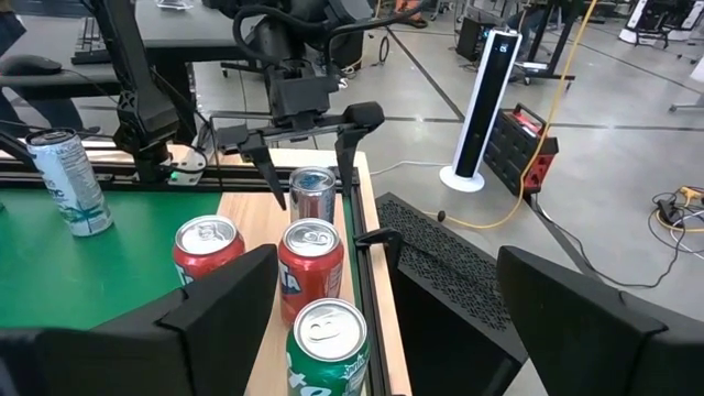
Operator: Taking the top-left corner as the origin, which would have the minimum y pixel coordinate, the red can located at (209, 245) or the pale can located at (311, 180)?
Robot: The pale can
Operator: With a gradient filter shading the lower part of the frame, which of the red can located at (209, 245) or the pale can located at (311, 180) receives heavier shading?
Robot: The red can
Operator: Within the frame, could more equal-width items be lined up side by side to the left of the red can located at (209, 245) than to its right?
Robot: No
